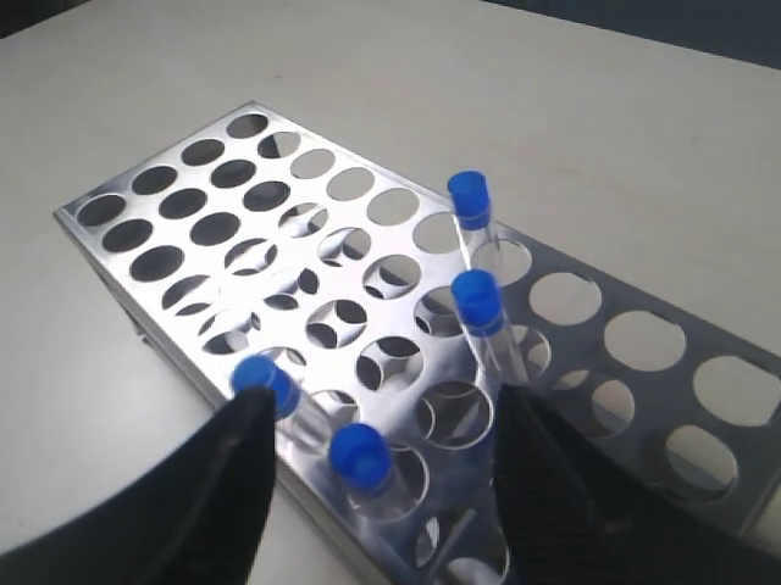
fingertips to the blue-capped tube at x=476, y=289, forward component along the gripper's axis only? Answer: Estimated 3.5 cm.
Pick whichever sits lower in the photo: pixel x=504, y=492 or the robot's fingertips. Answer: Pixel x=504, y=492 is lower in the photo.
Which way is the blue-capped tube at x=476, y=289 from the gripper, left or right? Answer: Pretty sure it's right.
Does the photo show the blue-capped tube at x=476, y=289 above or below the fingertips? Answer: In the photo, the blue-capped tube at x=476, y=289 is above the fingertips.
